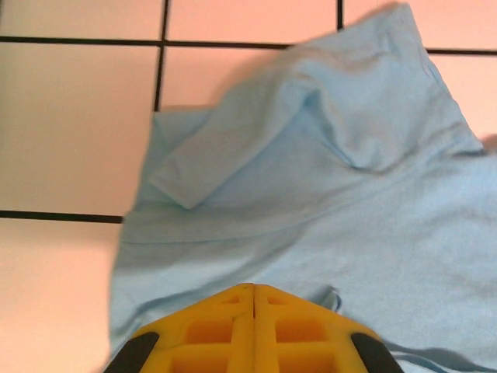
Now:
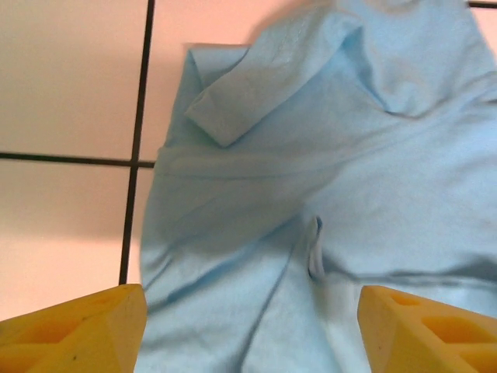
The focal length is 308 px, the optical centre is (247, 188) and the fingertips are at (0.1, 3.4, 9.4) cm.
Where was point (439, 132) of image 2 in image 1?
[406, 186]
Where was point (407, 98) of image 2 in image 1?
[372, 152]
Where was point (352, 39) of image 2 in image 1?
[313, 98]
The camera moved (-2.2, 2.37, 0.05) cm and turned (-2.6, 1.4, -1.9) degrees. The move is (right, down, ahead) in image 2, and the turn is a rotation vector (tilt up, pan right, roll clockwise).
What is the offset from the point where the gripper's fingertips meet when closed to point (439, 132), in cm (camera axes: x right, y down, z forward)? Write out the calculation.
Same point in image 1: (406, 186)
Lens distortion: small
With the camera's turn undone = (406, 186) rotated by (2.6, -1.4, 1.9) degrees = (397, 177)
Disparity in y = 177 - 132 = 45 px
Pixels from centre = 177 - 188 = -11 px
Depth = (focal length * move down - pixels from centre * move ahead) / disparity = (308 * 2.37 - (-11) * 0.05) / 45 = (729.96 - (-0.55)) / 45 = 730.51 / 45 = 16.2 cm
Right of the camera ≈ 10.3 cm
Down from the camera ≈ -3.0 cm
Offset = (right, down, depth) - fingertips = (10.3, -3.0, 16.2) - (0.1, 3.4, 9.4) = (10.2, -6.4, 6.8) cm
Would the fingertips close on that exact spot? no
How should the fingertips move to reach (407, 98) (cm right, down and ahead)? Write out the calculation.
Same point in image 1: (372, 152)
Lens distortion: small
With the camera's turn undone = (372, 152) rotated by (2.6, -1.4, 1.9) degrees = (365, 142)
Disparity in y = 142 - 98 = 44 px
Pixels from centre = 142 - 188 = -46 px
Depth = (focal length * move down - pixels from centre * move ahead) / disparity = (308 * 2.37 - (-46) * 0.05) / 44 = (729.96 - (-2.3)) / 44 = 732.26 / 44 = 16.6 cm
Right of the camera = (x - centre x) * depth / focal length = (407 - 247) * 16.6 / 308 = 8.6 cm
Down from the camera = (y - centre y) * depth / focal length = (98 - 188) * 16.6 / 308 = -4.9 cm
Offset = (right, down, depth) - fingertips = (8.6, -4.9, 16.6) - (0.1, 3.4, 9.4) = (8.5, -8.3, 7.2) cm
Would the fingertips close on that exact spot? no
